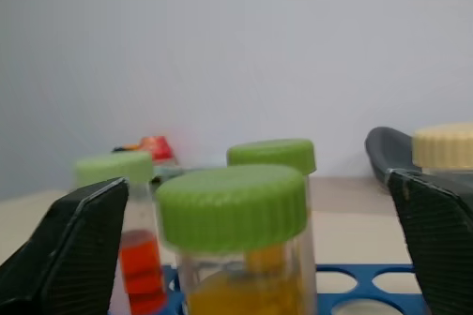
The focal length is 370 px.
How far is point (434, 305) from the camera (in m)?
0.08
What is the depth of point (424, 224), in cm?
8.1
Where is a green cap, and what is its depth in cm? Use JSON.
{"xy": [236, 208], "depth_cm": 7.4}
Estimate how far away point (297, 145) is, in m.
0.14
